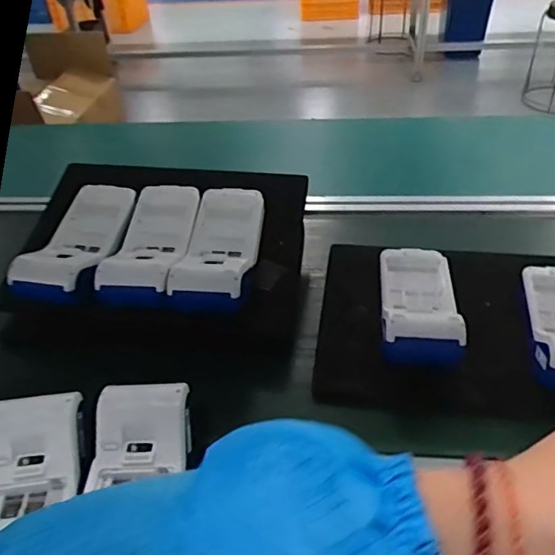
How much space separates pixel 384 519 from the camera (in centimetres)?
19.4

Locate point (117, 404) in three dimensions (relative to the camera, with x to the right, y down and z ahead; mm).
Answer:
(-141, 111, 469)

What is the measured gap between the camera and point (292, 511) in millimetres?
198

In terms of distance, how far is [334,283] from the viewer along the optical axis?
2.221ft

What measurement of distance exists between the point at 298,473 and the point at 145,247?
46.6cm

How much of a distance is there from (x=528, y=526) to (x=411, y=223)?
0.668 meters

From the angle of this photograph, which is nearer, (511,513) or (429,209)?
(511,513)

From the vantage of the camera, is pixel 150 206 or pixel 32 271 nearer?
pixel 32 271

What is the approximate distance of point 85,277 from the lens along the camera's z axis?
22.11 inches

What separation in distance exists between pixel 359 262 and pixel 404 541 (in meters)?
0.504

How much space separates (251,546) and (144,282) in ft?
1.327

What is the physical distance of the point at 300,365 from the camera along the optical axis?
57.4cm

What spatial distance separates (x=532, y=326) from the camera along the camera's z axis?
22.56 inches

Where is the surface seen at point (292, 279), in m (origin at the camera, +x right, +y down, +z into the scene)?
(0.019, 0.002, 0.665)

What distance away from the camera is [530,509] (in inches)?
7.21

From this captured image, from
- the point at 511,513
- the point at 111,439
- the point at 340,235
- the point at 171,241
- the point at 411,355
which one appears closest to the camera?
the point at 511,513

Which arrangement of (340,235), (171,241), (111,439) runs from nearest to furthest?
(111,439) < (171,241) < (340,235)

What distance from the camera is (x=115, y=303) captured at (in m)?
0.575

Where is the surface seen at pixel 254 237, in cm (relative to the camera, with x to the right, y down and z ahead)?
(-2.8, -4.9, 64.5)

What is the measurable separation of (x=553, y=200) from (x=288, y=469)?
754 mm

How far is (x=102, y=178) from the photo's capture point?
676 millimetres

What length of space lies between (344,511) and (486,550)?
5.0 centimetres
